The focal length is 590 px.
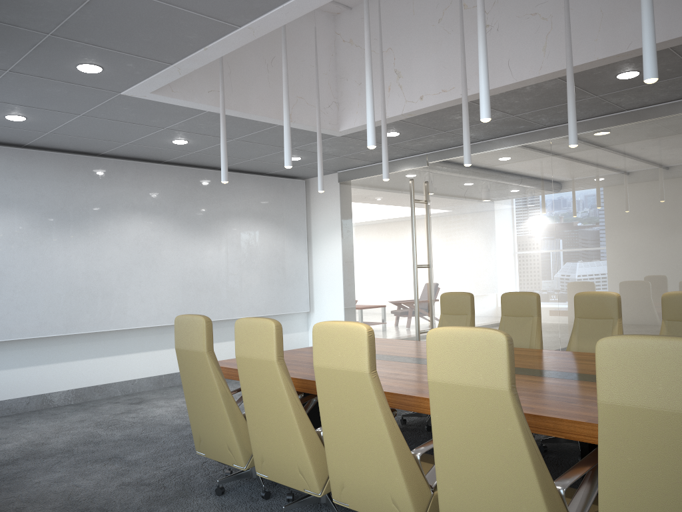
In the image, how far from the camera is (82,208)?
8.21 metres

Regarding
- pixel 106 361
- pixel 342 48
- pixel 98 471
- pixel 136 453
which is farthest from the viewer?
pixel 106 361

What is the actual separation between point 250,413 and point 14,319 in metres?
5.01

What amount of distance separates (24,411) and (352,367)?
6390 mm

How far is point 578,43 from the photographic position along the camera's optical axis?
5.39 m

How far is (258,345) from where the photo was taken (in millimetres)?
3759

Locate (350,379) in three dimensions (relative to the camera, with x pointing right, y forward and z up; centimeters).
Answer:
(5, 320, -67)

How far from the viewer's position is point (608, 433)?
2.26 m

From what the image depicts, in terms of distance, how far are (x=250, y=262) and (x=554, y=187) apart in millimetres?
5083

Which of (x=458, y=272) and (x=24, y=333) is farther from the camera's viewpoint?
(x=458, y=272)

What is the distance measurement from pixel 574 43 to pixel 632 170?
2.37 meters

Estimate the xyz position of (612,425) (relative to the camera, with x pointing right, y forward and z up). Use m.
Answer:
(1.03, 2.24, -0.64)

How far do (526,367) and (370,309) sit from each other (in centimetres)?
568

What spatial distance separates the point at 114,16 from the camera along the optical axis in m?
4.09

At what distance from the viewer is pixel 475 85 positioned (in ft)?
20.2

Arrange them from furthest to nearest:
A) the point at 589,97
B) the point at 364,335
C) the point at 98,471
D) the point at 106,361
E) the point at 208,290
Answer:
the point at 208,290 → the point at 106,361 → the point at 589,97 → the point at 98,471 → the point at 364,335

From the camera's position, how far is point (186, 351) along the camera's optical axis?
173 inches

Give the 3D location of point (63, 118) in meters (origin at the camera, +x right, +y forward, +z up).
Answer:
(-3.08, 6.57, 1.53)

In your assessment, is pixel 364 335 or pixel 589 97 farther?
pixel 589 97

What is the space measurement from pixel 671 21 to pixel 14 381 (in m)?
8.32

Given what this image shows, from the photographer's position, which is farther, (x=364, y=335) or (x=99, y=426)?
(x=99, y=426)

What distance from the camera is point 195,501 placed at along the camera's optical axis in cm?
443

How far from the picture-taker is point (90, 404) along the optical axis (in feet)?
26.6
